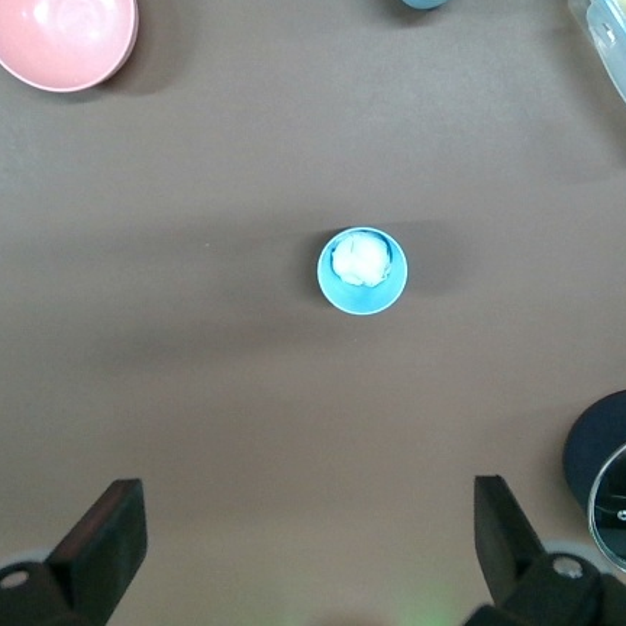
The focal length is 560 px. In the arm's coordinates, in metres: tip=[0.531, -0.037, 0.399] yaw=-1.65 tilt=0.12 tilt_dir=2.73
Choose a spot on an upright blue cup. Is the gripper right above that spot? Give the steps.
Upright blue cup: at (362, 271)
Going straight down, the gripper lands at: (349, 249)
Error right in the picture ~ 0.014 m
Error up in the picture ~ -0.022 m
Picture right, in the arm's axes = (cos(yaw), sin(yaw)) = (cos(-1.65), sin(-1.65)) = (-0.079, -0.997)
Picture up, in the arm's axes = (-sin(yaw), cos(yaw)) = (0.997, -0.079)
Move = error right * picture right + error up * picture up = 0.014 * (-0.079, -0.997) + (-0.022) * (0.997, -0.079) = (-0.023, -0.012) m
Target = tip + move = (0.531, -0.037) + (-0.023, -0.012) = (0.508, -0.049) m
Length of the move = sqrt((-0.023)**2 + (-0.012)**2) = 0.026 m
Lined up (within 0.02 m)? 0.026 >= 0.02, so no
